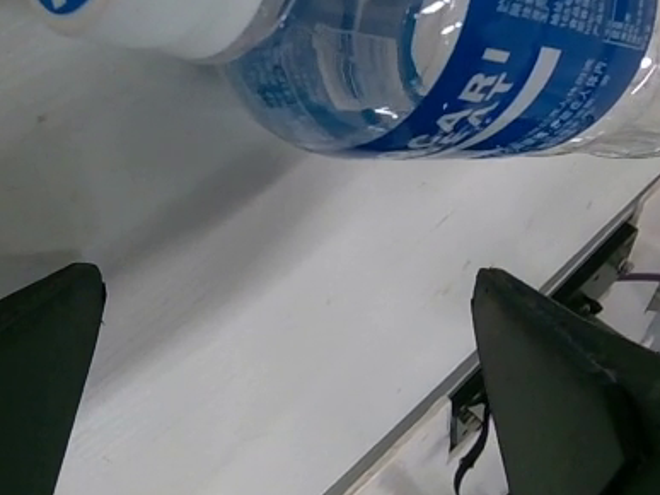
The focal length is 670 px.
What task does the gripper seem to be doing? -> Reaching to pick up a bottle
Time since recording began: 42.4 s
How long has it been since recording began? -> 42.4 seconds
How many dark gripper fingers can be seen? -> There are two dark gripper fingers.
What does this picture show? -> A clear plastic bottle with a blue label lies on a white surface, with two dark gripper fingers at the sides of the view.
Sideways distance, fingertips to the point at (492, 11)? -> right 3.1 centimeters
